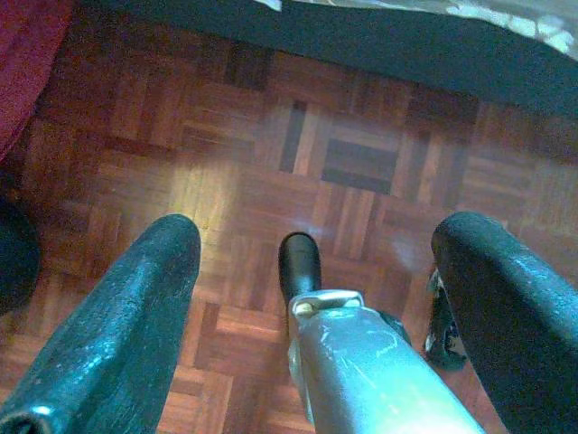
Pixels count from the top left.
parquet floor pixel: (272, 181)
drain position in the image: No drain visible.
